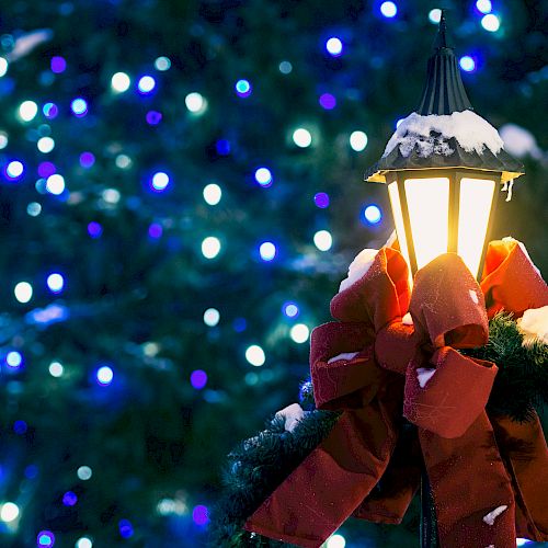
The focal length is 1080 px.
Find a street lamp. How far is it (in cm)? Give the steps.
Position in the image: (444, 170)
Edge pixels: (442, 253), (444, 14)
Apparent size = √((444 − 442)² + (253 − 14)²) = 239 px
Actual size ≈ 35.9 cm
Depth = focal length × actual size / apparent size = 1080 × 35.9 / 239 = 162.2 cm
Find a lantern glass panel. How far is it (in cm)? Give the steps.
Position in the image: (474, 219)
Edge pixels: (474, 276), (478, 179)
Apparent size = √((478 − 474)² + (276 − 179)²) = 97 px
Actual size ≈ 14.7 cm
Depth = focal length × actual size / apparent size = 1080 × 14.7 / 97 = 163.7 cm
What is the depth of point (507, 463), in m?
1.56
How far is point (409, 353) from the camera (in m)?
1.52
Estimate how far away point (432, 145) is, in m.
1.61
